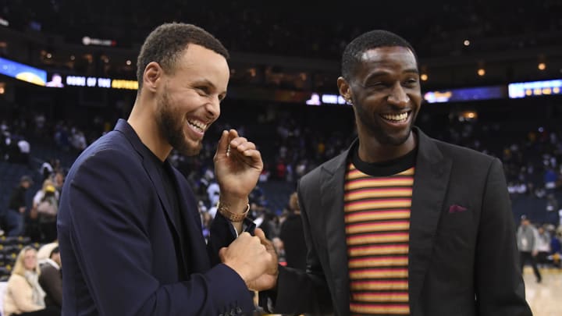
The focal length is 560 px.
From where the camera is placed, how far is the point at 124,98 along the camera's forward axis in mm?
28109

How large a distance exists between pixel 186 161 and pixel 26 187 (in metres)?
9.30

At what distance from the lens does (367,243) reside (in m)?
2.13

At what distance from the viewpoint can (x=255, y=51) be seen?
29.9 m

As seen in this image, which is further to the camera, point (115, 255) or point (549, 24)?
point (549, 24)

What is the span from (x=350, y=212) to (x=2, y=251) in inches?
356

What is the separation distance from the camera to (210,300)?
1560 millimetres

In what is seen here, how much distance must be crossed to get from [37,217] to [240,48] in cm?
2059

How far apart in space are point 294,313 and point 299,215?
383 centimetres

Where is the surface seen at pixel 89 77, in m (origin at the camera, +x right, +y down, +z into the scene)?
(-8.71, -3.65, 25.42)

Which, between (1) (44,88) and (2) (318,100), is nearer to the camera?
(1) (44,88)

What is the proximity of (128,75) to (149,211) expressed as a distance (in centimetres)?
2572

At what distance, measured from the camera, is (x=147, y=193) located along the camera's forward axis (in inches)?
64.6

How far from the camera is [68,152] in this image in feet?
64.4

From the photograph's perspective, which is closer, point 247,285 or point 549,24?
point 247,285

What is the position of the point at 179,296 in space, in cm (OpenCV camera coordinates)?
(-27, 38, 152)

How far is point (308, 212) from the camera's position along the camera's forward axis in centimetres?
236

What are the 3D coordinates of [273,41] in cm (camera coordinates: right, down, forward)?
(-41, -641, 3083)

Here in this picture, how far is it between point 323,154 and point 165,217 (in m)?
26.4

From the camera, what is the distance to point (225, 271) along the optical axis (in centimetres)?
168

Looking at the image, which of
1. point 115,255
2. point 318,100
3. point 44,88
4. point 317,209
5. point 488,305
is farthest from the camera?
point 318,100

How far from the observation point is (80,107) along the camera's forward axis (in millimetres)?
27172

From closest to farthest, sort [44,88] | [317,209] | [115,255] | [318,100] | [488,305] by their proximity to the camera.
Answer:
[115,255] < [488,305] < [317,209] < [44,88] < [318,100]
